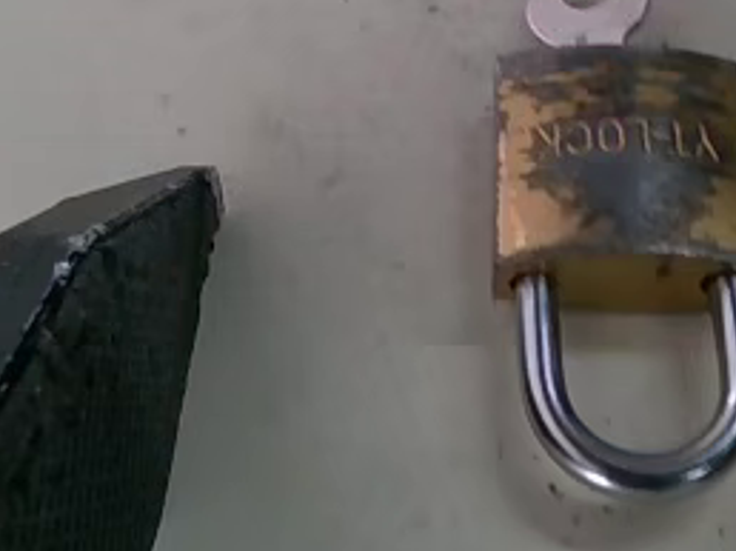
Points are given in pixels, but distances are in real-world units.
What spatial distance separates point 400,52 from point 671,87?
3.1cm

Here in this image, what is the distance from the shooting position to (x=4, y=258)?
3.28 inches

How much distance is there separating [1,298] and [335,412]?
0.032 meters

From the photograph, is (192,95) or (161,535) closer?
(161,535)

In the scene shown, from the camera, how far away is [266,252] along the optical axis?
10.6 cm

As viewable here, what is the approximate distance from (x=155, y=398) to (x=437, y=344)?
0.025m

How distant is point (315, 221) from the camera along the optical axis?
0.108m

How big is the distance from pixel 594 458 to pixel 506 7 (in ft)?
0.168

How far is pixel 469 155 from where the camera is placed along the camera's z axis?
0.364ft

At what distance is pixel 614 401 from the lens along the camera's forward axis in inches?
3.85

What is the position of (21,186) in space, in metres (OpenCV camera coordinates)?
(-0.033, -0.009, 0.111)

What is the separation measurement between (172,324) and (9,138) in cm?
3.0

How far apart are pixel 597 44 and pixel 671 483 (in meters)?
0.039

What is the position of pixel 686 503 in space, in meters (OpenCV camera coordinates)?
(0.026, 0.019, 0.094)

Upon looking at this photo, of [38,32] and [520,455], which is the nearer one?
[520,455]

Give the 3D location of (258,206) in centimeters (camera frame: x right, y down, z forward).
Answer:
(-1.0, -0.7, 10.9)

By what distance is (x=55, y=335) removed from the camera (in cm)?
7.6

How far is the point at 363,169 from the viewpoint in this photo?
0.110 meters

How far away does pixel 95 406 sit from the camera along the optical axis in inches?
3.32

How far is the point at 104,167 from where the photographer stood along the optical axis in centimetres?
11.1
